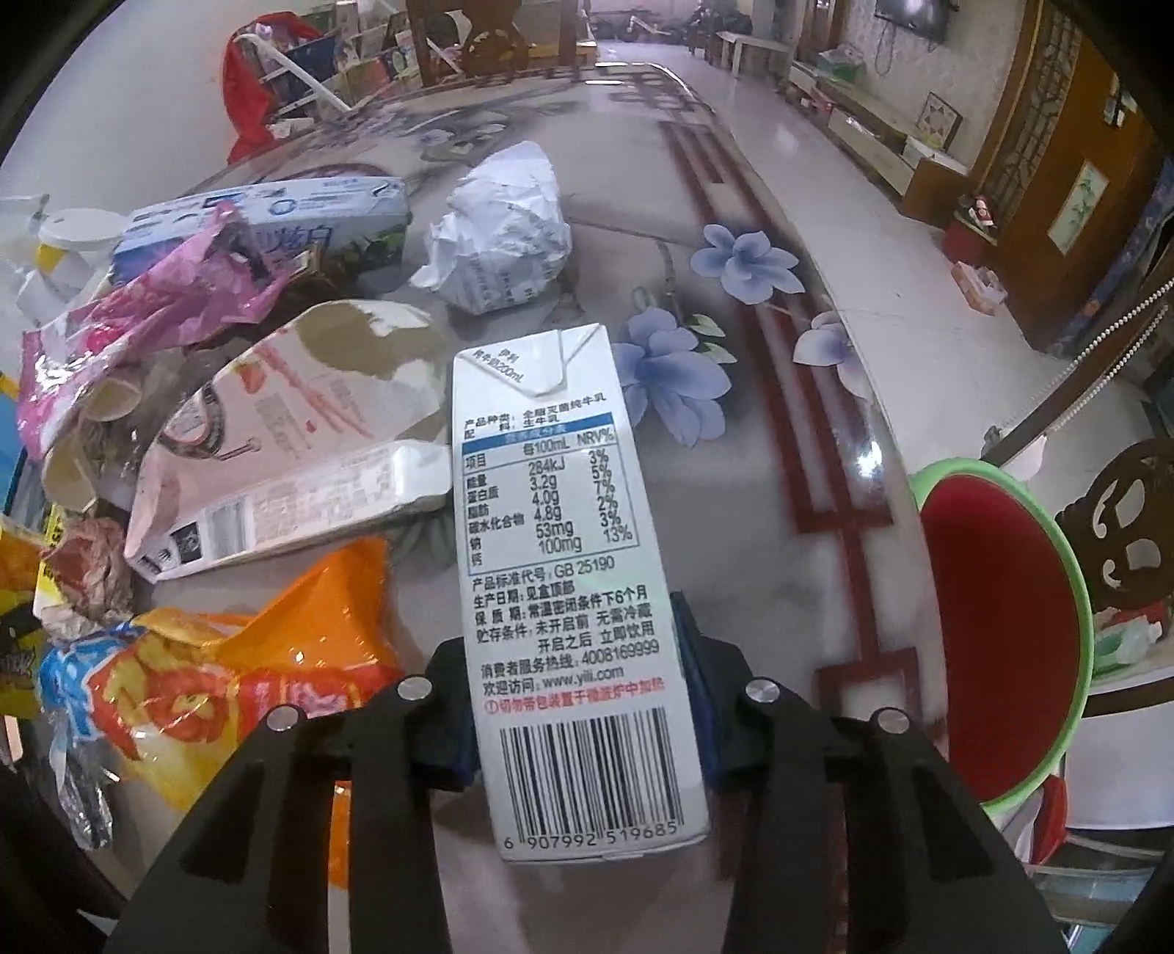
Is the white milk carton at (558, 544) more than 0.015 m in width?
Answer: yes
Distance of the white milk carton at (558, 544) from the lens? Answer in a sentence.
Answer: Seen from the camera, the white milk carton at (558, 544) lies at a depth of 7.9 cm.
